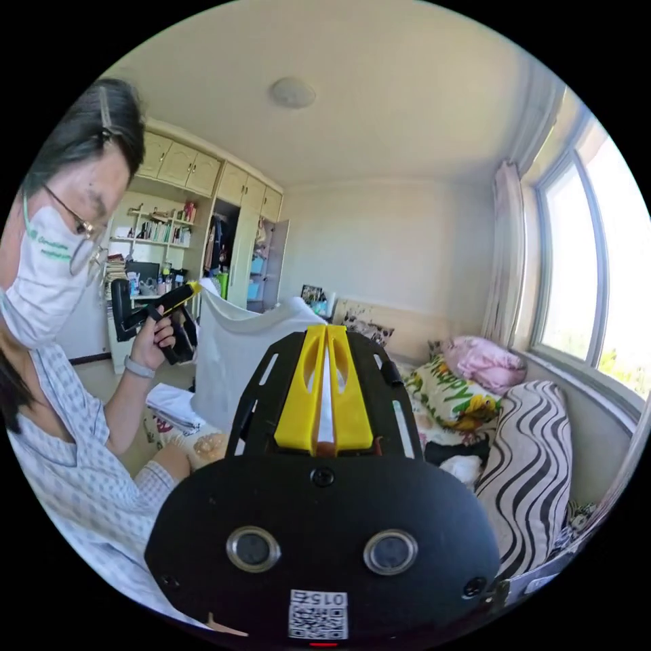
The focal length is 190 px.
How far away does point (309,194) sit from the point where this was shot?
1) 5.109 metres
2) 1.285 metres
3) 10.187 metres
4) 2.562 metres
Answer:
4)
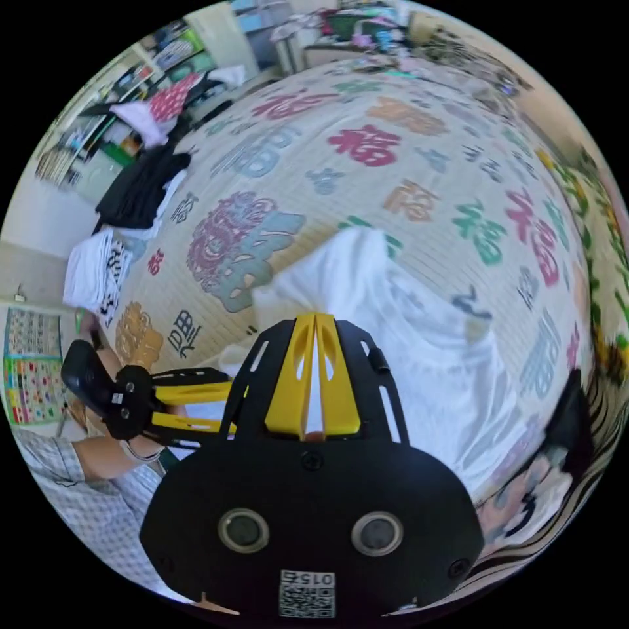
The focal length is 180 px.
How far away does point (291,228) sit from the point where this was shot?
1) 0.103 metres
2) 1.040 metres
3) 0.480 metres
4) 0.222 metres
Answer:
4)
